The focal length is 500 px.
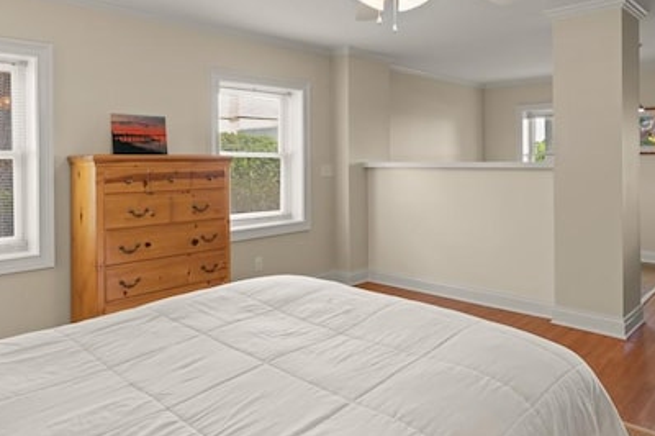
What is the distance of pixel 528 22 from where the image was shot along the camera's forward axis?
12.7ft

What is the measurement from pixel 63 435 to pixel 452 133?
6.29 meters

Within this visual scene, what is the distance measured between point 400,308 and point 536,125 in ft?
19.6

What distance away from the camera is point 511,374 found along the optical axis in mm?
1385

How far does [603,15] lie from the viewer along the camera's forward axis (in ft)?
10.8

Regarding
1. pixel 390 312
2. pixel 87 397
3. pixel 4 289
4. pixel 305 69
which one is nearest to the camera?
pixel 87 397

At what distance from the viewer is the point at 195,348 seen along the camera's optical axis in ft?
5.37

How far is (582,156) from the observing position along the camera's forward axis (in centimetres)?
352

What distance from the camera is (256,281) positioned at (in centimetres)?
237

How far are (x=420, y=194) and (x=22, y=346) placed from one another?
3.67 meters

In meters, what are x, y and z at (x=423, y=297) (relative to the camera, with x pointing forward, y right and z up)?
(4.69, 0.91, -0.73)

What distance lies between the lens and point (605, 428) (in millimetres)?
1479

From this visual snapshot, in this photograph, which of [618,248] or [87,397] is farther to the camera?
[618,248]

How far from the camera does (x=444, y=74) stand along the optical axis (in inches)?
249

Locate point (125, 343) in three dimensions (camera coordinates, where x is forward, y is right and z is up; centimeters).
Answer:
(169, -65, -40)

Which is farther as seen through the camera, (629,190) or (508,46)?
(508,46)

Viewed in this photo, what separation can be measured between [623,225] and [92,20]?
3.94 m

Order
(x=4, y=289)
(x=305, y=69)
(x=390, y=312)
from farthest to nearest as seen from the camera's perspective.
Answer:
(x=305, y=69) → (x=4, y=289) → (x=390, y=312)

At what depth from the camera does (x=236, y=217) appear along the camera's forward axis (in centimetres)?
450

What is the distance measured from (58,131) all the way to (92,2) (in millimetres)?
913

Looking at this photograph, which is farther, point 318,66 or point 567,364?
point 318,66

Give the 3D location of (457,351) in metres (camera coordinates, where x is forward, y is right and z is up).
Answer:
(1.52, 0.39, -0.40)

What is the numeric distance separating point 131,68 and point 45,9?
63 cm
